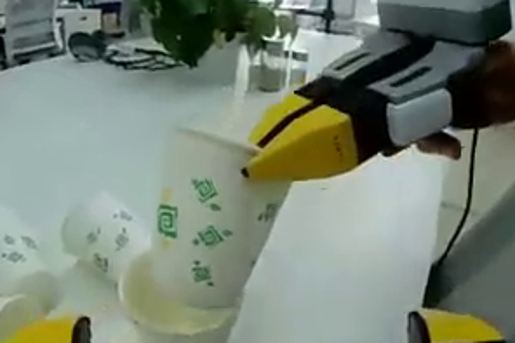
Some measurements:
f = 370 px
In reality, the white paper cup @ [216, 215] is 55 millimeters wide.
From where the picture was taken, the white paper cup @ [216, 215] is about 168 millimeters away.
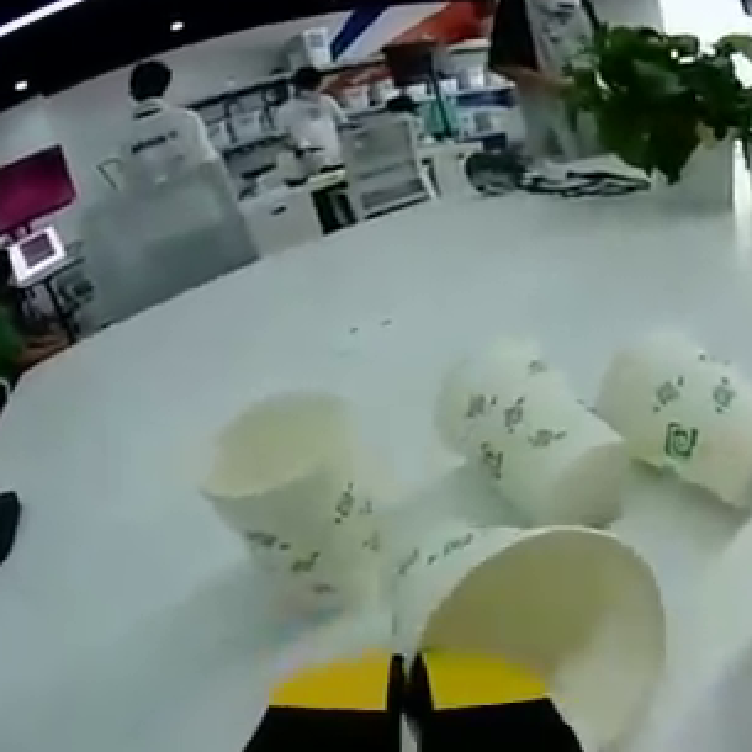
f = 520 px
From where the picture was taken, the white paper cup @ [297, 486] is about 186 millimeters away.
